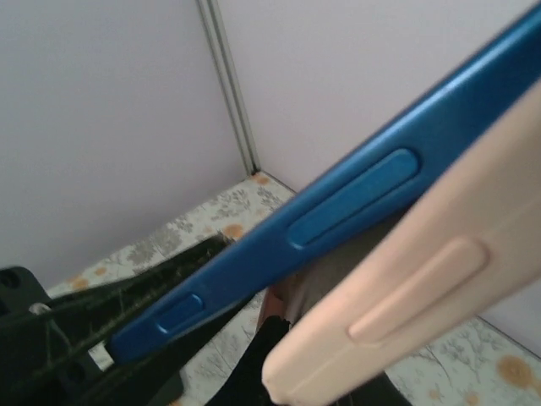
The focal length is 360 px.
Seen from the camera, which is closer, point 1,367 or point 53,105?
point 1,367

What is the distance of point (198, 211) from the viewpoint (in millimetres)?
778

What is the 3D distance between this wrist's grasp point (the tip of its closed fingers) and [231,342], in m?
0.465

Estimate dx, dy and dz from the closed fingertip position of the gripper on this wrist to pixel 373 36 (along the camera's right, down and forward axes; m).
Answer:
(0.103, -0.216, 0.294)

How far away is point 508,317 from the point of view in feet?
1.407

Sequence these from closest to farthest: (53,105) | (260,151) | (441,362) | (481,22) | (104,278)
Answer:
(481,22) < (441,362) < (53,105) < (104,278) < (260,151)

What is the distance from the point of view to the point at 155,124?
72.2 cm

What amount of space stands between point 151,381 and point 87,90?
0.651m

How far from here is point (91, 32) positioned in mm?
601

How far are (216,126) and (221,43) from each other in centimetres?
16.9

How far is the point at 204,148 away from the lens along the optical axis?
31.55 inches

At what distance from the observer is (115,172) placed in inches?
28.31

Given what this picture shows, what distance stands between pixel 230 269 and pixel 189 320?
0.062 feet

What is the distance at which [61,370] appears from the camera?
8.2 centimetres

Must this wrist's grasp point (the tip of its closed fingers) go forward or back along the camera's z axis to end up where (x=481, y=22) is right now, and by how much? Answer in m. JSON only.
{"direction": "forward", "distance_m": 0.191}

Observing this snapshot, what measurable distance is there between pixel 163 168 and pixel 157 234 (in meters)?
0.136

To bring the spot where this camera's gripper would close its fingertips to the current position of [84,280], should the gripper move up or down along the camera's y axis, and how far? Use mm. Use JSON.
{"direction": "down", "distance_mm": 107}

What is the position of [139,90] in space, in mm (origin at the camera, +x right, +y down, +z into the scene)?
(-235, -205, 678)

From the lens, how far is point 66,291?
0.679 meters

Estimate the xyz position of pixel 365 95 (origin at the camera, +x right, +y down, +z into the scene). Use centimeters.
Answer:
(11.9, -13.4, 44.5)

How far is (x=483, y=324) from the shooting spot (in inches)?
18.05

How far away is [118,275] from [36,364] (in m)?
0.645

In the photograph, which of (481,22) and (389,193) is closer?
(389,193)

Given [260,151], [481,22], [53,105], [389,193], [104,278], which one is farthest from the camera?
[260,151]

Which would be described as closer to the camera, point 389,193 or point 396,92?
point 389,193

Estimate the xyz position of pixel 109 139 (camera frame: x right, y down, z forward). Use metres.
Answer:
(-0.292, -0.115, 0.687)

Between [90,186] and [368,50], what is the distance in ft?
1.826
